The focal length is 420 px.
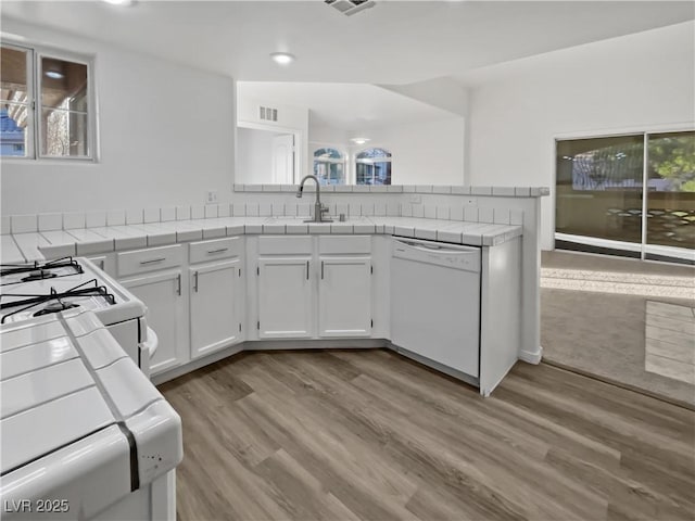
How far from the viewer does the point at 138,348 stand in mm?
1125

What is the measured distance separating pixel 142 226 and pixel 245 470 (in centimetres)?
187

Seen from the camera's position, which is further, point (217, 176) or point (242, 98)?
point (242, 98)

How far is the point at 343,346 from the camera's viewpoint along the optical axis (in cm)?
314

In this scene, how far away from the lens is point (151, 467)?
1.53 ft

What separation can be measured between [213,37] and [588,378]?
128 inches

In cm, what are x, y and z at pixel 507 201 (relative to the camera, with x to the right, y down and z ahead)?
(110, -41, 286)

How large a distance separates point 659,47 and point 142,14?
6.62 metres

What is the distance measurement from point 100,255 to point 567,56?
22.4 feet

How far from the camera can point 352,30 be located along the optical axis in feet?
8.82

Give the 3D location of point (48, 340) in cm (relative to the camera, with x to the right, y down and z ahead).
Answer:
(-52, 14, 73)

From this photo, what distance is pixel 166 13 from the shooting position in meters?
2.38

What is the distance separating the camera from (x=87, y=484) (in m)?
0.42

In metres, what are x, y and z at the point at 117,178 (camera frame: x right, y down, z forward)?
(-1.62, -0.58, 2.93)

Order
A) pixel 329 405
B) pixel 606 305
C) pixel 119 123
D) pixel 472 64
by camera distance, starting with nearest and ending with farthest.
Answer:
1. pixel 329 405
2. pixel 119 123
3. pixel 472 64
4. pixel 606 305

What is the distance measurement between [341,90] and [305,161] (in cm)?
163

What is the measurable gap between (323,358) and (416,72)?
8.46ft

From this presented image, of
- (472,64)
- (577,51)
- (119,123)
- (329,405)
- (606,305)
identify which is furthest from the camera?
(577,51)

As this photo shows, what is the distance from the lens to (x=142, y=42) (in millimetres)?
2795

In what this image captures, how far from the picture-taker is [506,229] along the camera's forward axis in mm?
2639

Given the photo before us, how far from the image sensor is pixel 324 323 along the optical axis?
3.02 meters

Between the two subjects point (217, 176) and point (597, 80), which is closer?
point (217, 176)

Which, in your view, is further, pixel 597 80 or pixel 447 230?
pixel 597 80
